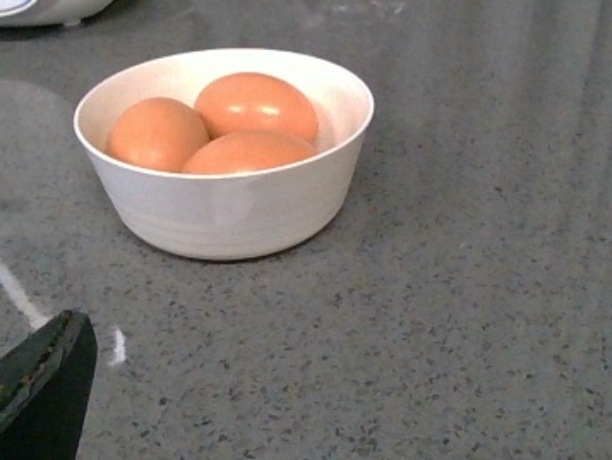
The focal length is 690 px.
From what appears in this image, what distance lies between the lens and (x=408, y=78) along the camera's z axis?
0.41 meters

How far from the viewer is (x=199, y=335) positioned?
230 millimetres

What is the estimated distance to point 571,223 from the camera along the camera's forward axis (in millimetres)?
281

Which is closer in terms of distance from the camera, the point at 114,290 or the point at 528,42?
the point at 114,290

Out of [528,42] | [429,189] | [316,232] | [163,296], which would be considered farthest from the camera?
[528,42]

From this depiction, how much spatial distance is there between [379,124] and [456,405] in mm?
186

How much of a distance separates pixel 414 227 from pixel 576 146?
11.4 cm

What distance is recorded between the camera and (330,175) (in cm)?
24.5

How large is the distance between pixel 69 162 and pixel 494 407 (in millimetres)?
224

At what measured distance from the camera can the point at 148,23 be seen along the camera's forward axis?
49.4cm

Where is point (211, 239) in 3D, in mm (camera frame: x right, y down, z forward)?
(-34, 3, 246)

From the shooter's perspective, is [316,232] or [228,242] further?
[316,232]

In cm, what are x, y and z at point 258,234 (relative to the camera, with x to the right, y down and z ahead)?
(-1.7, 0.1, 24.7)

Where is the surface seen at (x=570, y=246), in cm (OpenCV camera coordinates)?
(10.4, 0.6, 26.9)

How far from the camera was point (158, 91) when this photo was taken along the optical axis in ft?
0.99

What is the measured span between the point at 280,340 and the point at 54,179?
148mm

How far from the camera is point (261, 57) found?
31.1cm

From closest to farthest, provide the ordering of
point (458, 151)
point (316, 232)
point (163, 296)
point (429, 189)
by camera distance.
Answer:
point (163, 296), point (316, 232), point (429, 189), point (458, 151)

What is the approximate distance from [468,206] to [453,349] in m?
0.09

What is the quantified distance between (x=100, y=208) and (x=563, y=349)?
19.0cm

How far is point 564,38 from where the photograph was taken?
1.523 ft

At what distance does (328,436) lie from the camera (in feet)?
0.65
